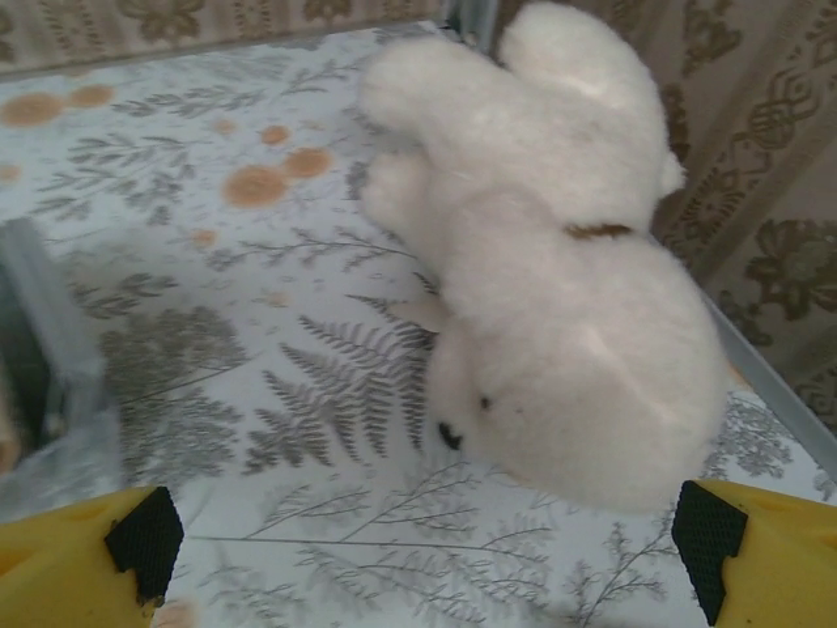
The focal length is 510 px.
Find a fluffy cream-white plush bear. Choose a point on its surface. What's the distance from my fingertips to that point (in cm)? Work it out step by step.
Where the fingertips would meet: pixel (428, 508), depth ≈ 9.3 cm
Fluffy cream-white plush bear: pixel (563, 288), depth ≈ 17.2 cm
Forward = object depth − fingertip depth = 17.2 − 9.3 = 7.9 cm
Right of the fingertips ≈ 4.6 cm
Down from the fingertips ≈ -4.4 cm
Distance = √(forward² + right² + down²) = √(7.9² + 4.6² + (-4.4)²) = 10.1 cm
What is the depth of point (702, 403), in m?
0.173
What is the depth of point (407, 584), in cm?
21.3
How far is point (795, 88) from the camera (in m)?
0.269
